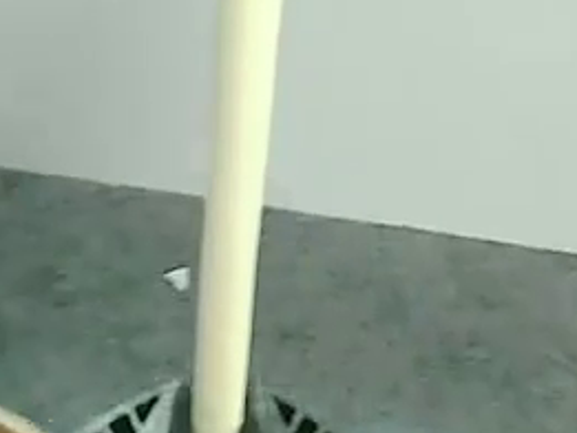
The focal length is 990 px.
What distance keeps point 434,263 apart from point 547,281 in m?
0.05

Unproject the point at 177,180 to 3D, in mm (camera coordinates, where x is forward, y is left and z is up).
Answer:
(464, 52, 17)

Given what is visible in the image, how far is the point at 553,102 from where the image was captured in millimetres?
394

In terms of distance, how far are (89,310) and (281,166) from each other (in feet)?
0.34

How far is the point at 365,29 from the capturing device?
0.38 m

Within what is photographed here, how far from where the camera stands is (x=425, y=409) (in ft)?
1.29

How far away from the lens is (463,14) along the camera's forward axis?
370 mm

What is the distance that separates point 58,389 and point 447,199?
0.606 ft

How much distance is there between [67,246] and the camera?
1.455ft

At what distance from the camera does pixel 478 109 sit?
403 mm

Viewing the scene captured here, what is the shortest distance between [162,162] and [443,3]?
0.15 m

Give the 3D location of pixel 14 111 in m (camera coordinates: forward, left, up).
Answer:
(0.451, 0.124, 0.048)

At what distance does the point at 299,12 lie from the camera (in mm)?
381

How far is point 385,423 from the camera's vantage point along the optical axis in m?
0.39

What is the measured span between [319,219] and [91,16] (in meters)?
0.14

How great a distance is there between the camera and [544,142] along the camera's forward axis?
0.41 metres

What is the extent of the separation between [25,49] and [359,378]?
19.7 cm

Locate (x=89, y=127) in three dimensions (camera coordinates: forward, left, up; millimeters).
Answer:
(449, 90, 40)
